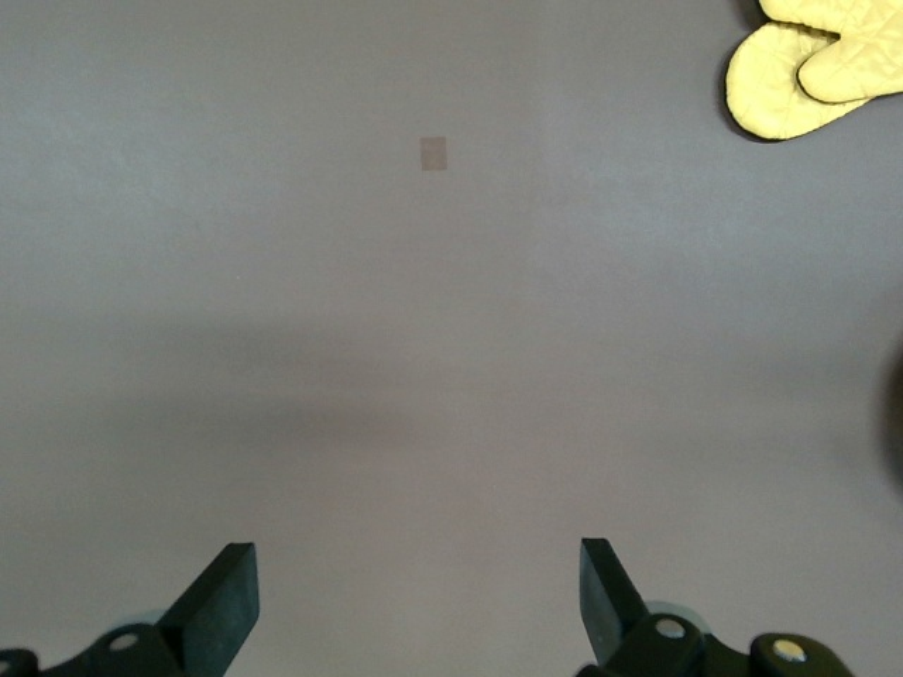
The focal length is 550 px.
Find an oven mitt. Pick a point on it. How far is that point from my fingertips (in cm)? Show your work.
Where the fingertips would meet: pixel (421, 551), depth ≈ 16.4 cm
Oven mitt: pixel (769, 105), depth ≈ 48.3 cm
Ahead = object depth - fingertip depth = 48.3 - 16.4 = 31.9 cm
Right of the fingertips ≈ 29.0 cm
Down from the fingertips ≈ -27.6 cm
Distance = √(ahead² + right² + down²) = √(31.9² + 29.0² + (-27.6)²) = 51.2 cm
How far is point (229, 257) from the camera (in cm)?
52.5
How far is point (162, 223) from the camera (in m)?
0.521
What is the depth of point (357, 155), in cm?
50.8
